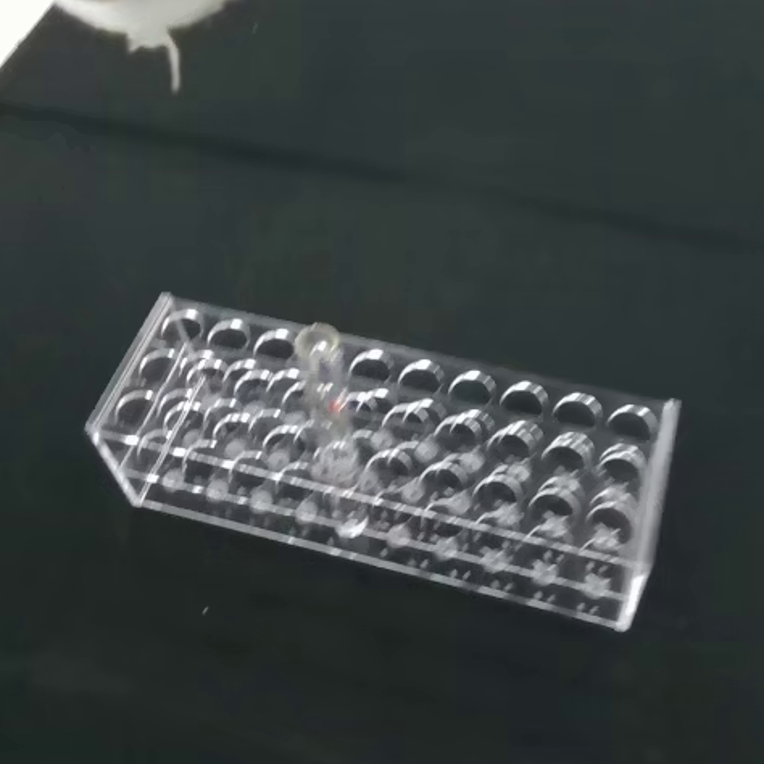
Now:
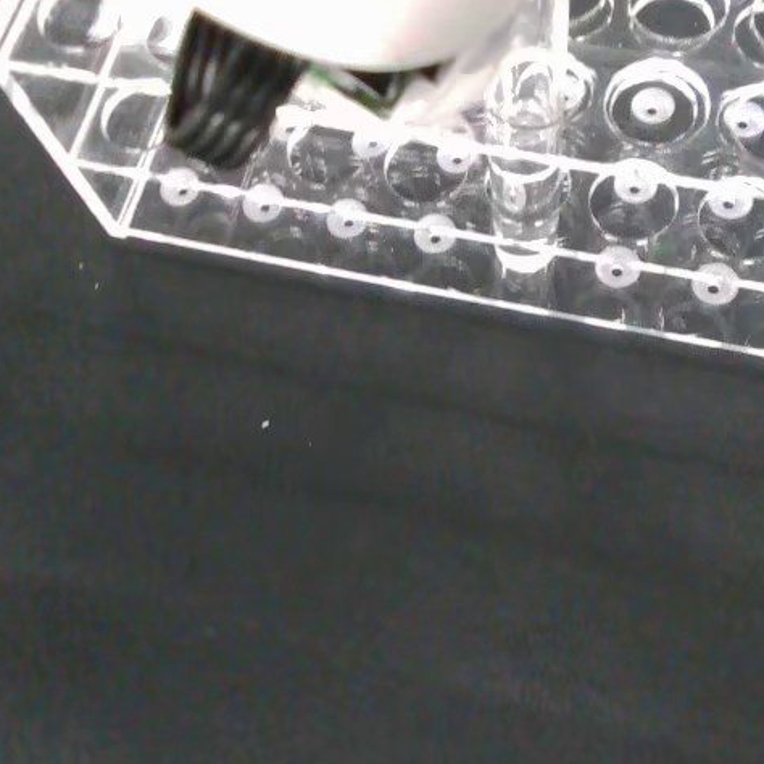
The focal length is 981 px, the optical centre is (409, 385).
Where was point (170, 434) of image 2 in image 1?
[154, 614]
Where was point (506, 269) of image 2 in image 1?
[342, 534]
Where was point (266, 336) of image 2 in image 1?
[212, 563]
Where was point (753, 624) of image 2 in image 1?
[444, 727]
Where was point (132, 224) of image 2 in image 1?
[145, 500]
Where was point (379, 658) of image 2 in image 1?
[252, 738]
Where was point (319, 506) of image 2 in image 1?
[230, 657]
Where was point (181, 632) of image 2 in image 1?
[149, 721]
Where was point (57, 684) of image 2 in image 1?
[81, 745]
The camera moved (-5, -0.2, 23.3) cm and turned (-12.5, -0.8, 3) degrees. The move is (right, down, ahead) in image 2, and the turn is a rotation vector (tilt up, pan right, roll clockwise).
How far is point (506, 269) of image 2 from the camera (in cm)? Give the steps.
In image 1: (342, 534)
Lens distortion: small
Without the rotation = (342, 534) rotated by (12.5, 0.8, -3) degrees = (359, 322)
Disparity in x = 359 - 506 = -147 px
Pixels from centre = 359 - 409 = -50 px
Depth = (focal length × move right - pixels from centre × move ahead) / disparity = (981 × (-5) - (-50) × 23.3) / (-147) = (-4905 - (-1165)) / (-147) = -3740 / (-147) = 25.4 cm
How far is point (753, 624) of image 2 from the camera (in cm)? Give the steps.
In image 1: (444, 727)
Lens distortion: small
Without the rotation = (444, 727) rotated by (12.5, 0.8, -3) degrees = (467, 498)
Disparity in x = 467 - 753 = -286 px
Pixels from centre = 467 - 409 = 58 px
Depth = (focal length × move right - pixels from centre × move ahead) / disparity = (981 × (-5) - 58 × 23.3) / (-286) = (-4905 - 1351.4) / (-286) = -6256.4 / (-286) = 21.9 cm
